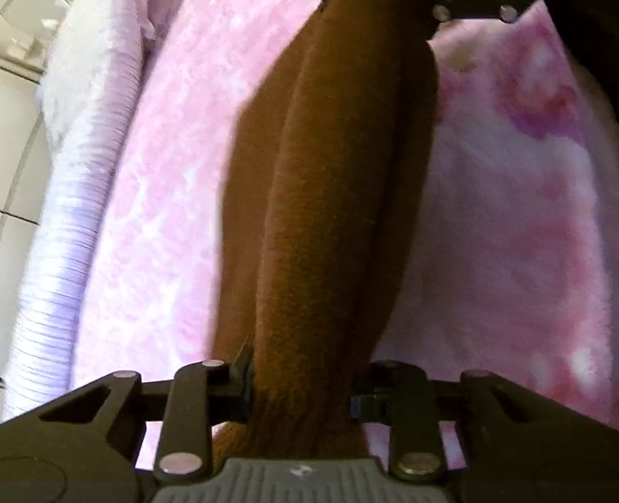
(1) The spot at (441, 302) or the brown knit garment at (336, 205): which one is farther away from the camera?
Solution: spot at (441, 302)
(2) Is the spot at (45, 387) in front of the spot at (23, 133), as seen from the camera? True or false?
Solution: true
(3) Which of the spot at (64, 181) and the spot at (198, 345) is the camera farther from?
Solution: spot at (64, 181)
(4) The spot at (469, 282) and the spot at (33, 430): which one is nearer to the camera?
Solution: spot at (33, 430)
